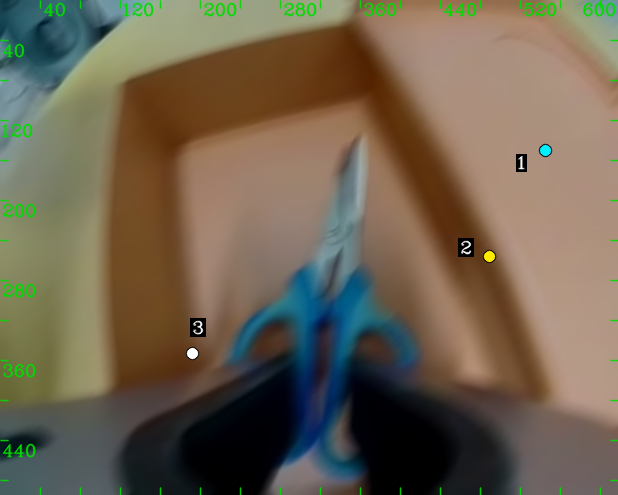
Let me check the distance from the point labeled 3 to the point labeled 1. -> 18.7 centimeters
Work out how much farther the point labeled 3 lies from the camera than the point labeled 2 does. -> 4.7 centimeters
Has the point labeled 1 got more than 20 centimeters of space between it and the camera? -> no
